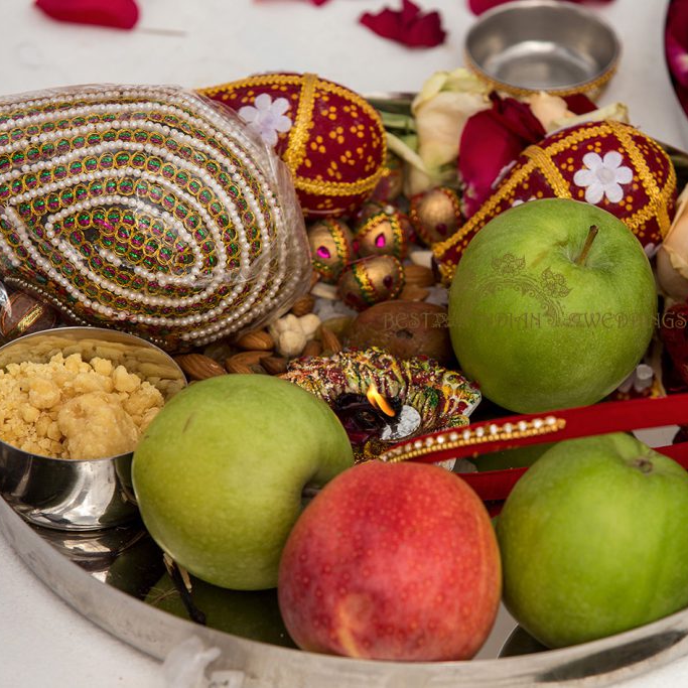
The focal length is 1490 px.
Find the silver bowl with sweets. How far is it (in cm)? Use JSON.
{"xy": [69, 422], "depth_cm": 54.3}
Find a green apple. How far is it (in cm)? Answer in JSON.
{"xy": [235, 473], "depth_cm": 49.0}
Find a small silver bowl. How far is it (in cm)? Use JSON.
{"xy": [56, 475], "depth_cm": 53.3}
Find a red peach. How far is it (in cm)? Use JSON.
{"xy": [392, 566], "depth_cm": 46.5}
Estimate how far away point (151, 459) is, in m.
0.498
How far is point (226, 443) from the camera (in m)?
0.493
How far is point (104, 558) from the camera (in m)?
0.546
